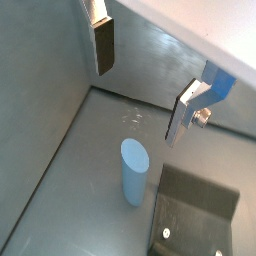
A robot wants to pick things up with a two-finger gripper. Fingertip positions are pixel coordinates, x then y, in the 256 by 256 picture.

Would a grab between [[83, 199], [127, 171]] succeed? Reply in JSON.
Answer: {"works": false, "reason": "finger_hits_object"}

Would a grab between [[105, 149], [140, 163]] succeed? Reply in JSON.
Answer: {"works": false, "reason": "finger_hits_object"}

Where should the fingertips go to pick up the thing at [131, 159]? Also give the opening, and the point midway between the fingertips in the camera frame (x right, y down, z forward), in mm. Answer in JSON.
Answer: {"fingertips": [[113, 167], [154, 171]], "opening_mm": 59, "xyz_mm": [13, 43, 222]}

